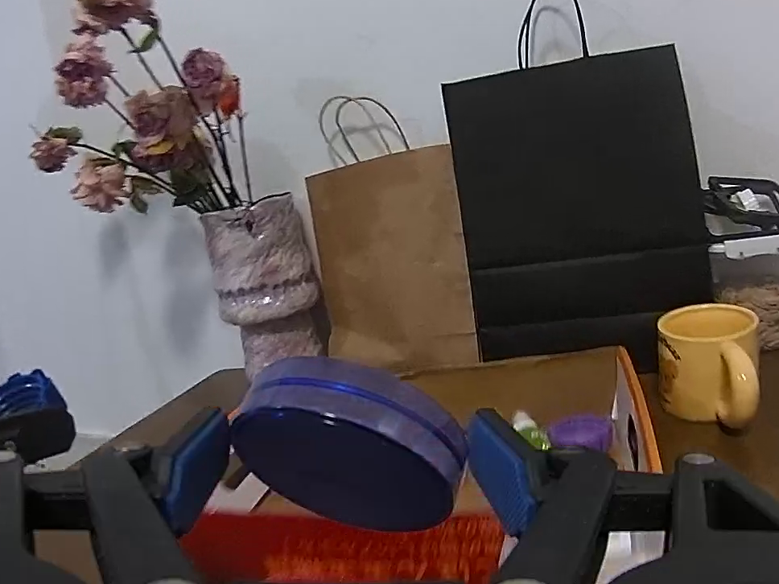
Operator: To wedge a folded napkin into the gap between the flower vase and the yellow mug, which side of the yellow mug should it go against, from the camera's view: left or right?
Robot: left
Operator: Looking at a transparency of this image from its reverse side, is the black bag seen at 574,206 to the left or right?
Robot: left
Operator: If a finger tracing straight across the picture must touch the yellow mug before the flower vase, does it start from the left or right?
Robot: right
Operator: Towing the yellow mug and the purple round lid away from the lens together, is the yellow mug the trailing one?
Robot: no
Operator: For an observer way out past the purple round lid and the yellow mug, facing the camera, which would be the background object, the yellow mug or the purple round lid?
Robot: the purple round lid
